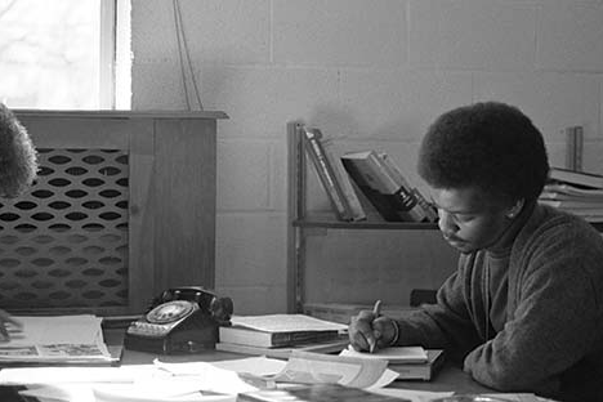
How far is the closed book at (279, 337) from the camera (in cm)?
296.7
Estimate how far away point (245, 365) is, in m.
2.69
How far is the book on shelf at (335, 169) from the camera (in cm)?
368.2
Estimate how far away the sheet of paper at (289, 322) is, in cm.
307.4
